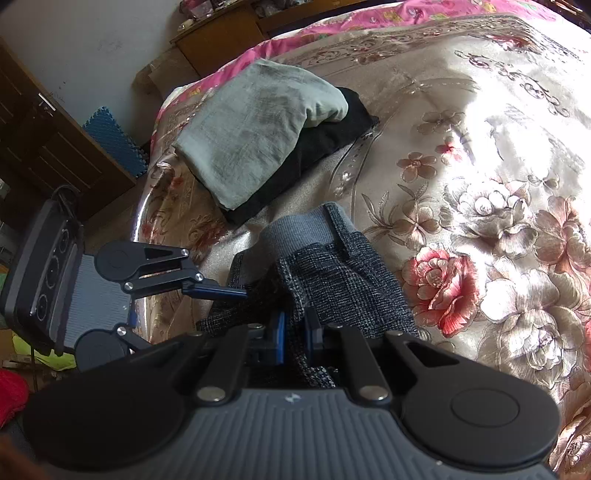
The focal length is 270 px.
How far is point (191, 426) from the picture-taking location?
46 millimetres

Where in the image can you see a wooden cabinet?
[55,148]

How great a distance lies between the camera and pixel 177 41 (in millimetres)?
901

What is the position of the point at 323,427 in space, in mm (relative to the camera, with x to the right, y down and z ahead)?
(6, 36, 47)

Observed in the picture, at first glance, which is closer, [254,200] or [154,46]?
[254,200]

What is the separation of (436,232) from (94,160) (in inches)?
76.98

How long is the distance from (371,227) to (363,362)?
0.193m

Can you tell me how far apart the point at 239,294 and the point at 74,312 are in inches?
5.65

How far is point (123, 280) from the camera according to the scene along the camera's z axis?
0.196 meters

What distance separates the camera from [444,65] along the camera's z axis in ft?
0.997

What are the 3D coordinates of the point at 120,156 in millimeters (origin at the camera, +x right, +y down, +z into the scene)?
(-1180, -642, 1544)

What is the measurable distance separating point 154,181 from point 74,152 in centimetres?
157.2

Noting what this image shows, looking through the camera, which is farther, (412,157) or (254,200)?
(254,200)

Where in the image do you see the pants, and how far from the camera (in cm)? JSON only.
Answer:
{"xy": [332, 281], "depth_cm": 20.2}

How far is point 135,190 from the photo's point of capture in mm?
1631

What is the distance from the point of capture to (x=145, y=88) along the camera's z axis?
1.368 metres

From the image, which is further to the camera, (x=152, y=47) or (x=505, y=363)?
(x=152, y=47)

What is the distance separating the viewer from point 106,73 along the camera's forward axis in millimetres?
1195

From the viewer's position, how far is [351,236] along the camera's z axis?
22.7cm
